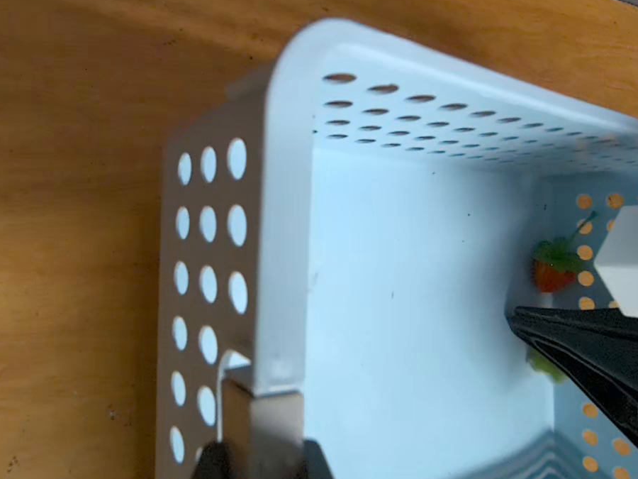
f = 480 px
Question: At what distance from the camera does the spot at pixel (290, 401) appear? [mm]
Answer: 86 mm

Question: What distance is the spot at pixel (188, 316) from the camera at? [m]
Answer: 0.136 m

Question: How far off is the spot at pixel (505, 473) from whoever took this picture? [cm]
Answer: 30.7 cm

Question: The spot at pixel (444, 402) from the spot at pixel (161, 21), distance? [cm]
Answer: 23.0 cm

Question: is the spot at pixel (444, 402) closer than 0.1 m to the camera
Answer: no

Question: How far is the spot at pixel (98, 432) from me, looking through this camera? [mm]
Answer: 181 mm

